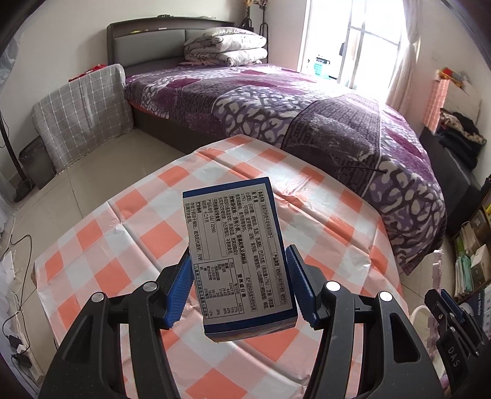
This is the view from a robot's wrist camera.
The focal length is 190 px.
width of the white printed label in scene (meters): 0.050
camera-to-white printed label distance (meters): 0.096
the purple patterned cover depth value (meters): 0.427
